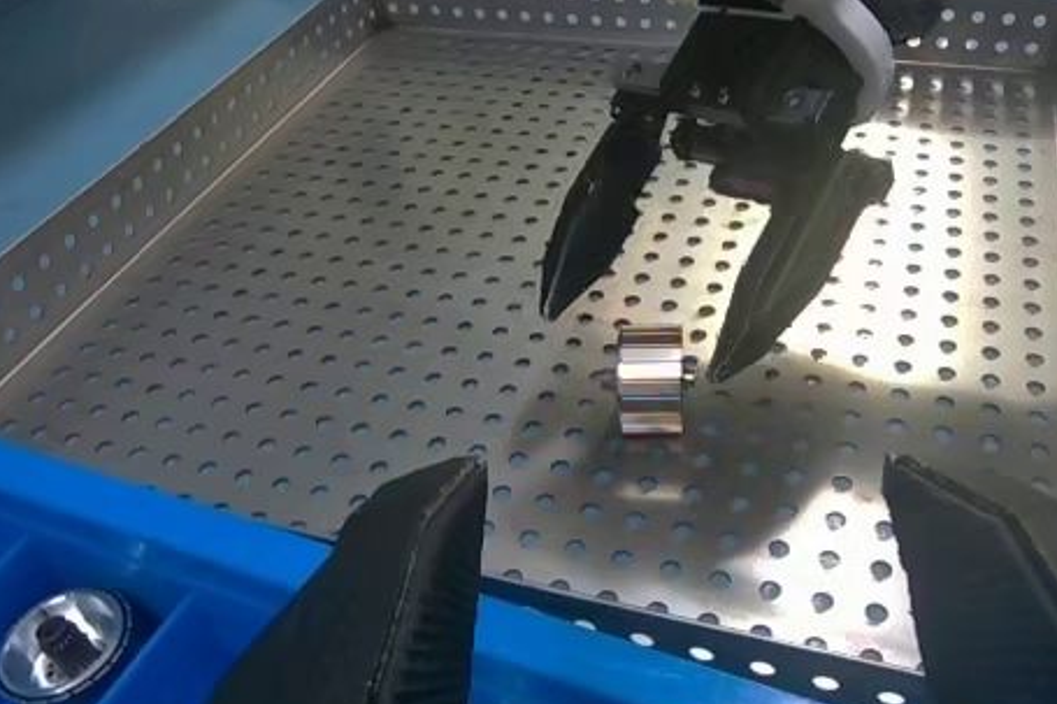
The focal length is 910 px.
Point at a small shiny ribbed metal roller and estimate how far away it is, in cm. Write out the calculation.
Pixel: (656, 377)
Endpoints: (655, 326), (655, 435)
Size in pixels = 435 - 326 = 109 px
Actual size ≈ 3.5 cm
Depth = focal length · actual size / size in pixels = 910 · 3.5 / 109 = 29.2 cm
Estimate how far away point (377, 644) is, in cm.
6.9
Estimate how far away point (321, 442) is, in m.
0.312
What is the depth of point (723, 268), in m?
0.373
